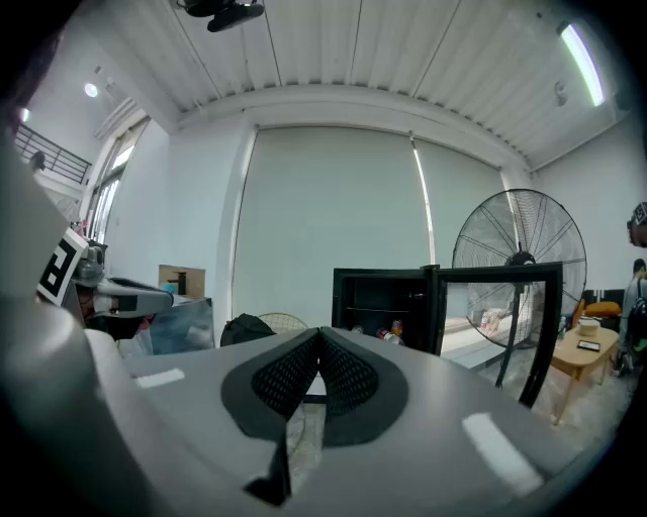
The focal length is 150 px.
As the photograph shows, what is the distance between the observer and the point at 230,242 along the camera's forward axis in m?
1.287

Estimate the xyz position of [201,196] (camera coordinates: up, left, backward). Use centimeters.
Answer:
(51.4, 105.3, -113.1)

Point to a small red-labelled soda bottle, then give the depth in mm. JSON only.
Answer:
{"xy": [389, 335], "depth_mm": 707}

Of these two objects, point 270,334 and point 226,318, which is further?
point 226,318

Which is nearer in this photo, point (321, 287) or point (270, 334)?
point (270, 334)

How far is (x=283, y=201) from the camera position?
133.7 centimetres

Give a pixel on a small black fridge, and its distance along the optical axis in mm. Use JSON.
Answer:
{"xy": [384, 274], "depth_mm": 580}

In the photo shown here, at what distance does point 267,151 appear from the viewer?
142.3 centimetres

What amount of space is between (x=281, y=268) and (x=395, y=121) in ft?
6.528

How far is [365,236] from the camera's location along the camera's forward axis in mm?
1271

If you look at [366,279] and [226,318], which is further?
[226,318]

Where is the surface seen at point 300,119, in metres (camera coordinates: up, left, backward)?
(1.498, 0.207, -1.386)

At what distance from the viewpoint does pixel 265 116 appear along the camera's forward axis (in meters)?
1.332

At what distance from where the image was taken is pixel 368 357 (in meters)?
0.067

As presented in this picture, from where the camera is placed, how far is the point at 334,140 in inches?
55.53

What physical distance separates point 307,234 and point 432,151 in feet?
5.827

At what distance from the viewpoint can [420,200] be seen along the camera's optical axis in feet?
4.257

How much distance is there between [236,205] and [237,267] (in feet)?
1.909

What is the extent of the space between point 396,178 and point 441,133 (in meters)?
1.008
